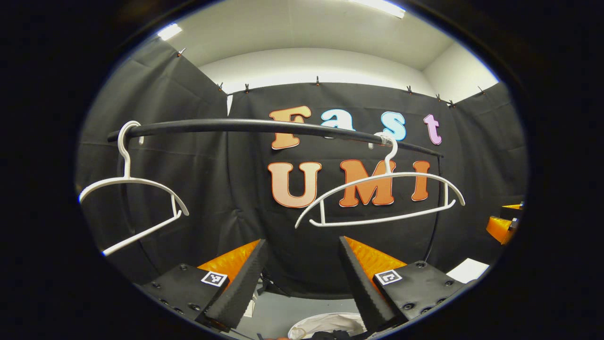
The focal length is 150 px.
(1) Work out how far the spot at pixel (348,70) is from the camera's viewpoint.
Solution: approximately 106.1cm
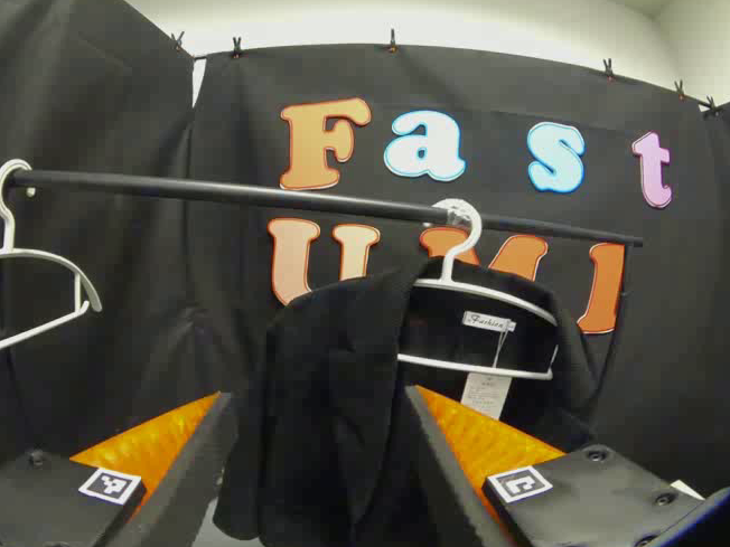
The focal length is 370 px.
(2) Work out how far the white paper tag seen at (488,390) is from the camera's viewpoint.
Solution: approximately 34.5cm
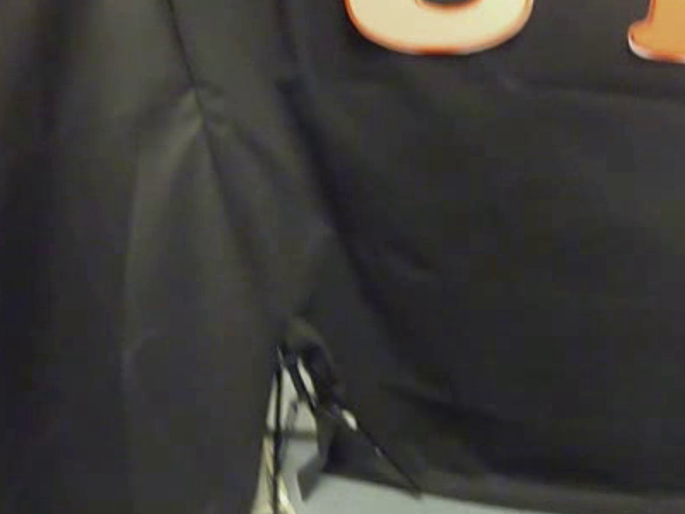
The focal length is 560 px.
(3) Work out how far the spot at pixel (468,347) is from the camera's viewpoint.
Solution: approximately 103.7cm
